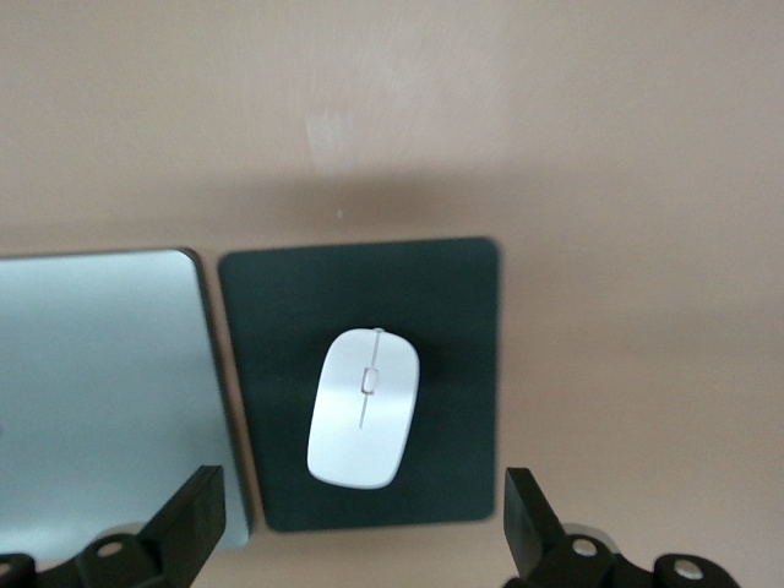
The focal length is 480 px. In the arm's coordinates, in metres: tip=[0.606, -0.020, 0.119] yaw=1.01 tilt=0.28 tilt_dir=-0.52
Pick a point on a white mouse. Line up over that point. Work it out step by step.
White mouse: at (365, 397)
Where the gripper would land: (374, 331)
Error right in the image ≈ -0.007 m
Error up in the image ≈ -0.040 m
Image right, in the arm's axes = (cos(yaw), sin(yaw)) = (cos(1.01), sin(1.01)) = (0.532, 0.847)
Image up, in the arm's axes = (-sin(yaw), cos(yaw)) = (-0.847, 0.532)
Move = error right · image right + error up · image up = -0.007 · (0.532, 0.847) + (-0.040) · (-0.847, 0.532) = (0.030, -0.027) m
New position = tip + move = (0.606, -0.020) + (0.030, -0.027) = (0.636, -0.047) m
Distance to move = √(0.030² + (-0.027)²) = 0.040 m
Lined up before moving (within 0.02 m)? 0.040 ≥ 0.02, so no
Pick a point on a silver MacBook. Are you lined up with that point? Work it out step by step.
Silver MacBook: at (113, 415)
Where the gripper would land: (374, 331)
Error right in the image ≈ -0.164 m
Error up in the image ≈ -0.050 m
Image right, in the arm's axes = (cos(yaw), sin(yaw)) = (cos(1.01), sin(1.01)) = (0.532, 0.847)
Image up, in the arm's axes = (-sin(yaw), cos(yaw)) = (-0.847, 0.532)
Move = error right · image right + error up · image up = -0.164 · (0.532, 0.847) + (-0.050) · (-0.847, 0.532) = (-0.045, -0.166) m
New position = tip + move = (0.606, -0.020) + (-0.045, -0.166) = (0.561, -0.186) m
Distance to move = √((-0.045)² + (-0.166)²) = 0.172 m
Lined up (within 0.02 m)? 0.172 ≥ 0.02, so no
